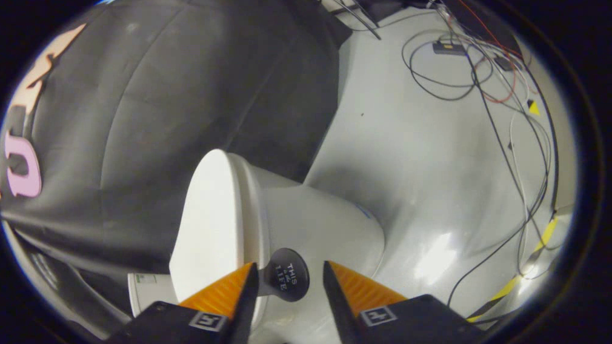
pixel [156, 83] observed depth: 0.270 m
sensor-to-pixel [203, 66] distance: 0.303 m
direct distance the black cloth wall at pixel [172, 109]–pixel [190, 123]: 0.059 m
